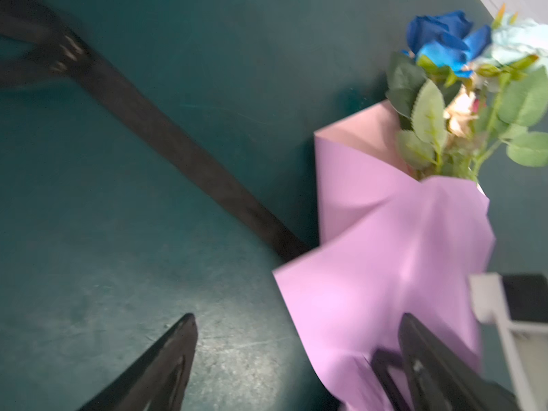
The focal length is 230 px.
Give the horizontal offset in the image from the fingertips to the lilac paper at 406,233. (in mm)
right by 89 mm
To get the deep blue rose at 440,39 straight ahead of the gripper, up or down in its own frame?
up
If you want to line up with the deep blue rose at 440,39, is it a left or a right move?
right
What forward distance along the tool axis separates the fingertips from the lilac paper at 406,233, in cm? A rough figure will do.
9 cm
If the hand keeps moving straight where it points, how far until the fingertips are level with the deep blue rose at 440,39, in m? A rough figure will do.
0.24 m
